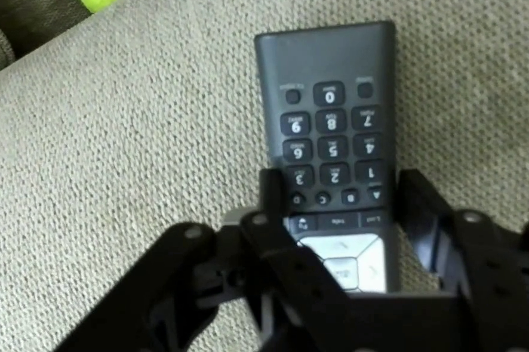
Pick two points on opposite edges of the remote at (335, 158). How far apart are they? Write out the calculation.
True size ~ 4.5 cm
Edges: (270, 162), (395, 156)
Apparent size = sqrt((395 - 270)**2 + (162 - 156)**2) = 125 px
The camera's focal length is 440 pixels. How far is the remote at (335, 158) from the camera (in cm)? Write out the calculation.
Distance = focal length * true size / apparent size = 440 * 4.5 / 125 = 15.8 cm
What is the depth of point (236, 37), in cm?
19.2
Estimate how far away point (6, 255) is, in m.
0.207
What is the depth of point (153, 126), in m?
0.195
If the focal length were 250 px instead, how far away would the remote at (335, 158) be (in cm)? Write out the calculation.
Distance = focal length * true size / apparent size = 250 * 4.5 / 125 = 9.0 cm
